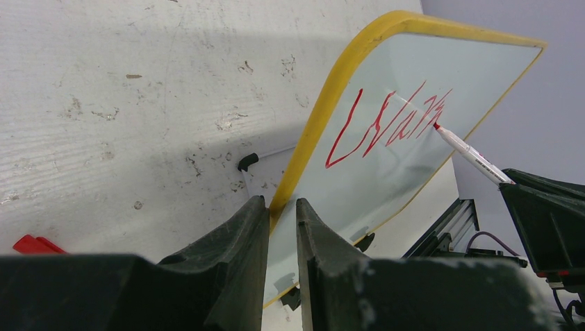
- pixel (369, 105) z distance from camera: 14 cm
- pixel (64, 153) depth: 22 cm
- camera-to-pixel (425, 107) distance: 19 cm
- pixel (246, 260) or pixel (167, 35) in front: pixel (246, 260)
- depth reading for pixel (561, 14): 63 cm
